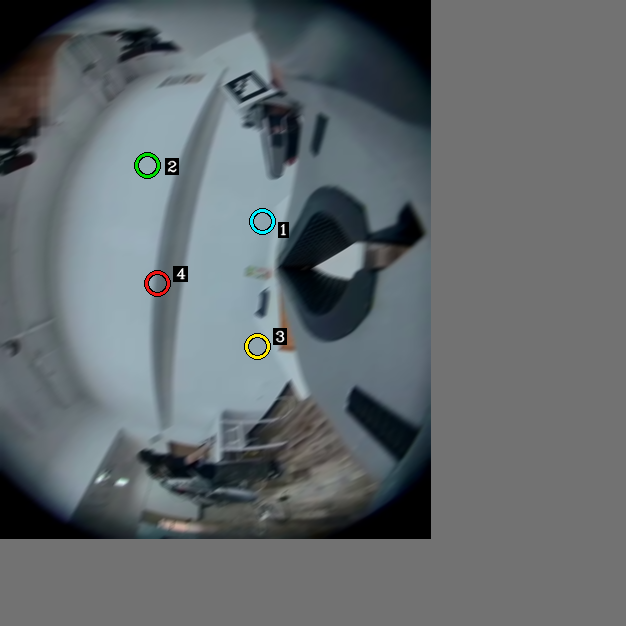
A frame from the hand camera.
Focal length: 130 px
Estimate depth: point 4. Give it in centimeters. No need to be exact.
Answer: 86 centimetres
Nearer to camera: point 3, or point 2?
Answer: point 2
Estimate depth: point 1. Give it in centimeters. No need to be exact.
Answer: 92 centimetres
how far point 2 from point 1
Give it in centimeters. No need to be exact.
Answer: 99 centimetres
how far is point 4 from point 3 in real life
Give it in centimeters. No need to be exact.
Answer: 100 centimetres
